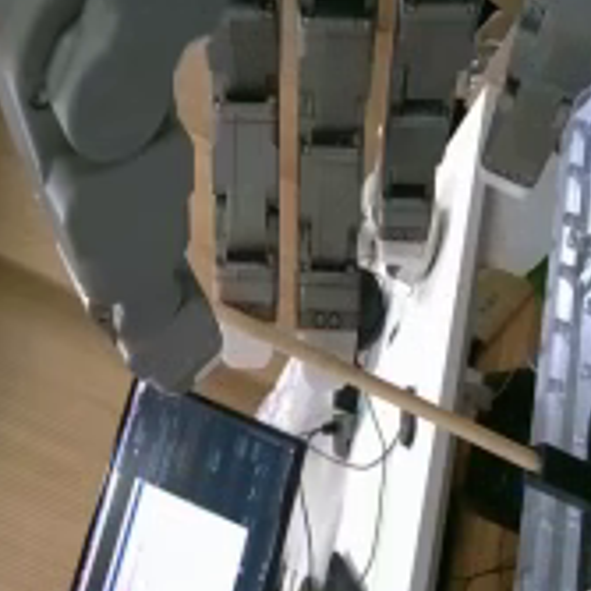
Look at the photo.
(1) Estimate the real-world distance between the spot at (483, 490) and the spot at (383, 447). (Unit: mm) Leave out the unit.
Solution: 366
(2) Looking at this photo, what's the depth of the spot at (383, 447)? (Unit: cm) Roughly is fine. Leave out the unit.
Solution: 67
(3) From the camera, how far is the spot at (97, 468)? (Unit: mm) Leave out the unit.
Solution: 2458
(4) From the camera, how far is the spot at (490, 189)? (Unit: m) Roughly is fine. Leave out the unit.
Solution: 0.63
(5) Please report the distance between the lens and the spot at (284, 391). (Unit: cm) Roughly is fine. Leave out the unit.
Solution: 93
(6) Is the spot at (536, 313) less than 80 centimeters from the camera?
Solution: No
